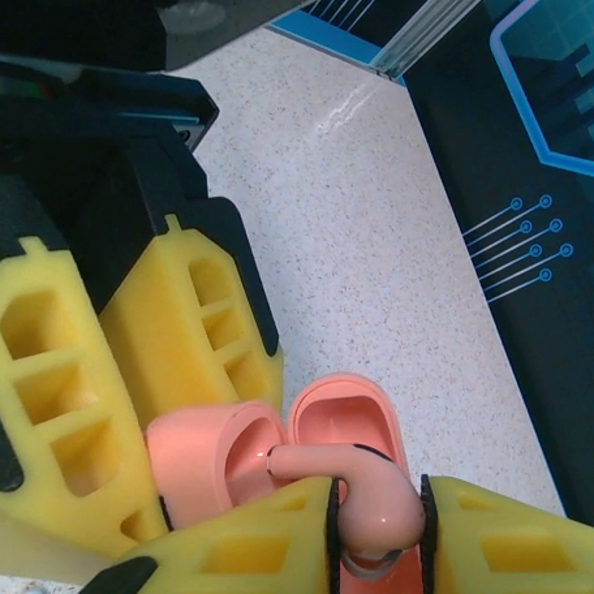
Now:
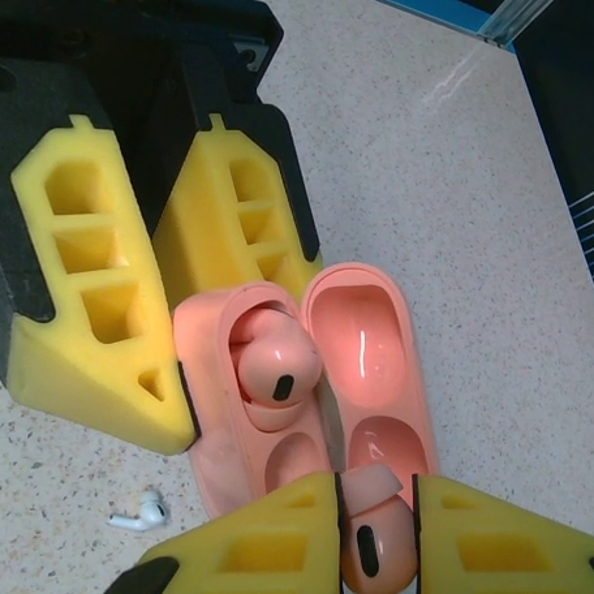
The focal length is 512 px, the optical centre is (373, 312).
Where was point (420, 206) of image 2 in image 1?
[322, 241]
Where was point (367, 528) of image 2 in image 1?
moved
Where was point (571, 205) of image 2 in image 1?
[464, 233]
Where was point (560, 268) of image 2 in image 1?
[459, 296]
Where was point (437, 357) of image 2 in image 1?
hidden
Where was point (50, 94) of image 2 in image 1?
moved
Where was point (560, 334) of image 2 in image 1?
[462, 360]
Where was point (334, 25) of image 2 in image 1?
[226, 53]
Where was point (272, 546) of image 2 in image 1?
on the gripper
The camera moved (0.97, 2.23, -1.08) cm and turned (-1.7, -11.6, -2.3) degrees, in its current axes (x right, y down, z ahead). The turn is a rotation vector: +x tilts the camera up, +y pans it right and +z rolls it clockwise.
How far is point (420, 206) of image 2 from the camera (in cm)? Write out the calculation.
Same point in image 1: (322, 241)
Lens distortion: small
Without the rotation = (322, 241) rotated by (1.7, 11.6, 2.3) degrees = (429, 225)
Disparity in y = 225 - 206 = 19 px
Pixels from centre = 225 - 312 = -87 px
Depth = (focal length · move down - pixels from centre · move ahead) / disparity = (512 · 2.23 - (-87) · (-1.08)) / 19 = (1141.76 - 93.96) / 19 = 1047.8 / 19 = 55.1 cm
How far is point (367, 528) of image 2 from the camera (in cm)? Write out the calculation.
Same point in image 1: it moved, so can't triangulate
Depth by eye ≈ 8.2 cm
